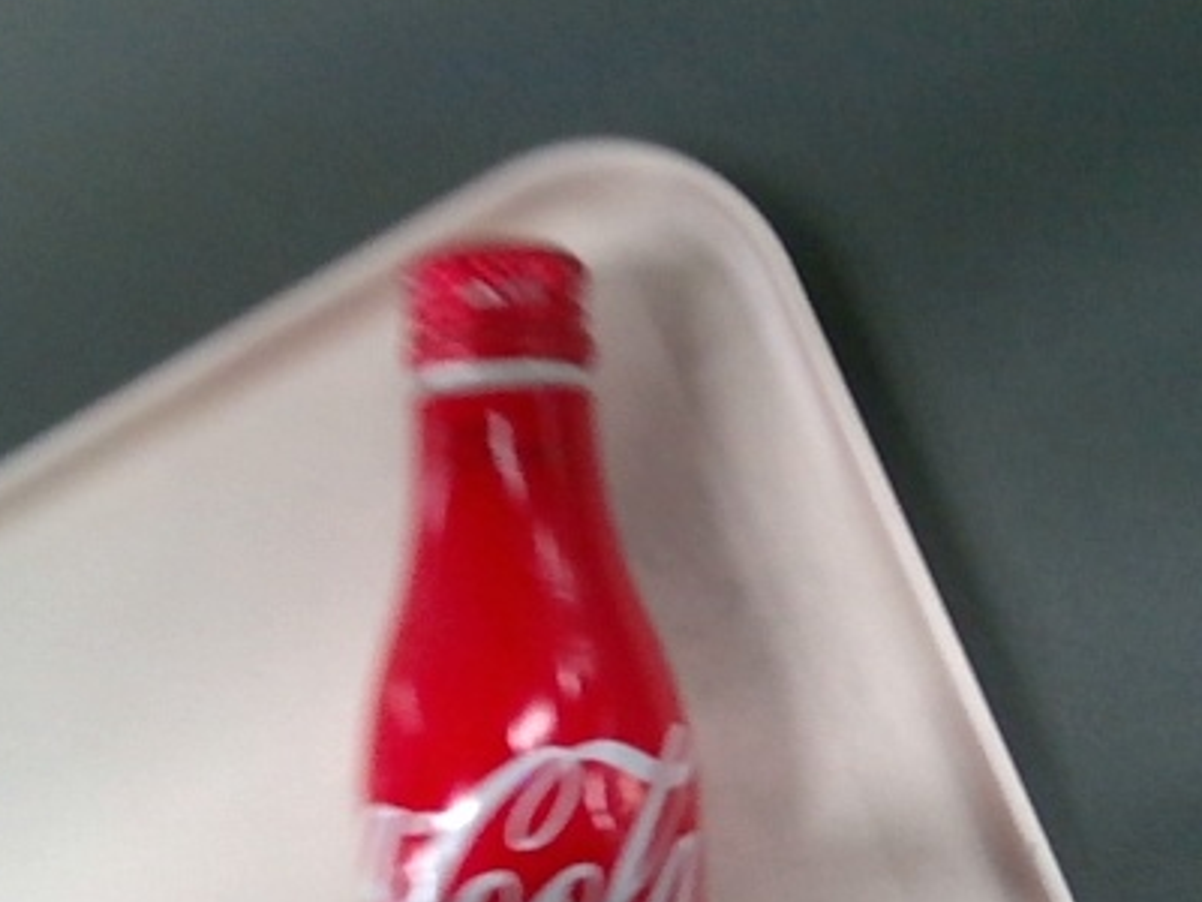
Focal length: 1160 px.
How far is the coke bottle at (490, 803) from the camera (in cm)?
17.5
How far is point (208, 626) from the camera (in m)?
0.234
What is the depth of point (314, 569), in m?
0.227
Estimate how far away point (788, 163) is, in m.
0.199
